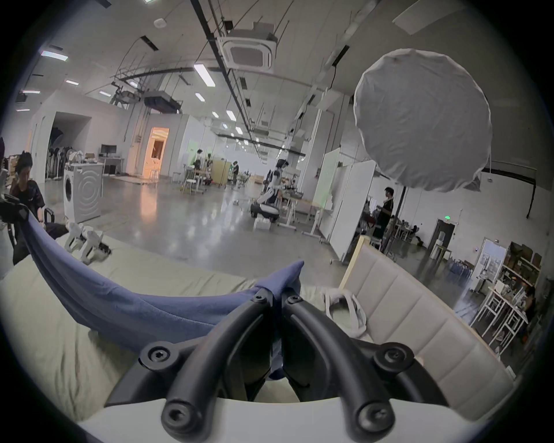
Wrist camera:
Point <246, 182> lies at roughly twenty-one feet from the camera.
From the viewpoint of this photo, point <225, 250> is seven feet away.
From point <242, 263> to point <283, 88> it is twenty-one feet.
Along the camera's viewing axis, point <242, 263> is six feet out.
